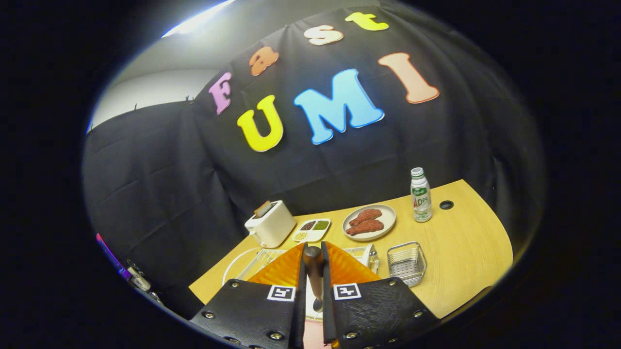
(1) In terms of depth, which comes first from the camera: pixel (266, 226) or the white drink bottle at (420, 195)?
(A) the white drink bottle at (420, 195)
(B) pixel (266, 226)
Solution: A
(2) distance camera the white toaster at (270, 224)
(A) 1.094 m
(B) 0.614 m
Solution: B
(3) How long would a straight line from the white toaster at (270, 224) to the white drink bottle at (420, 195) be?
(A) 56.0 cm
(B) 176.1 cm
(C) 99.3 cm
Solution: A
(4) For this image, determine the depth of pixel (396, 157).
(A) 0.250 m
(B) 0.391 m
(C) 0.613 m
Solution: C
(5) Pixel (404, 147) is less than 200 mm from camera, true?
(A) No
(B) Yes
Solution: A
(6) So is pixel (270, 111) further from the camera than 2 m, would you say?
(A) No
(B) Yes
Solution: A
